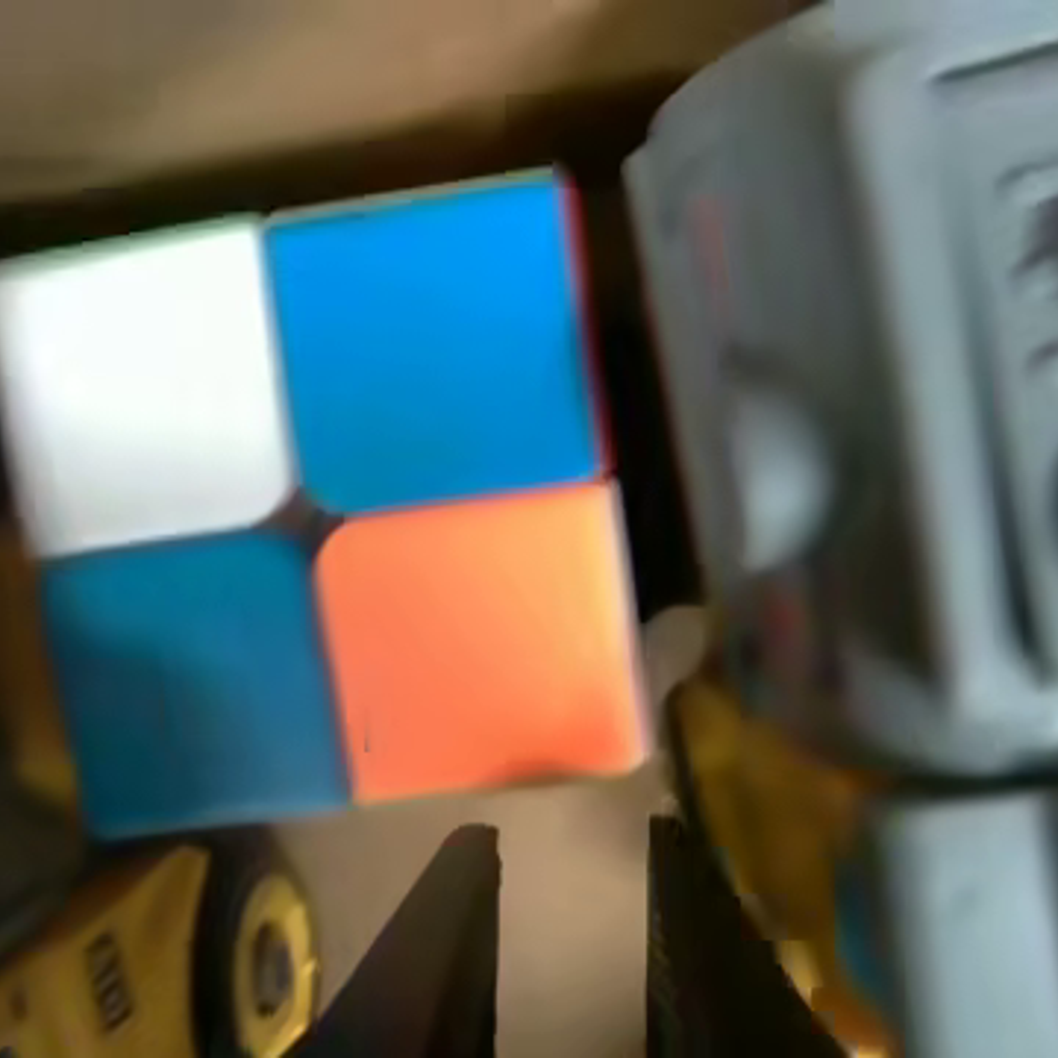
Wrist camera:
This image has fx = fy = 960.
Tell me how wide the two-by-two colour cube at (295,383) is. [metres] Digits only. 0.049
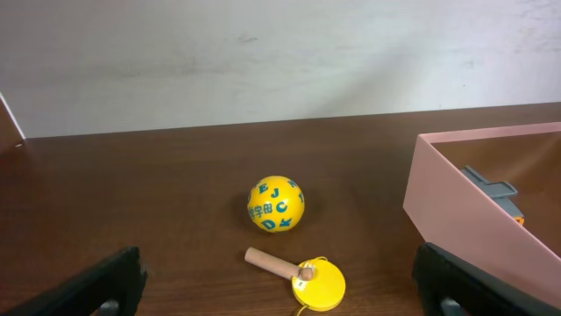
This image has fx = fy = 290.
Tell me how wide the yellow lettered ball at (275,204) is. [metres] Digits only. 0.064
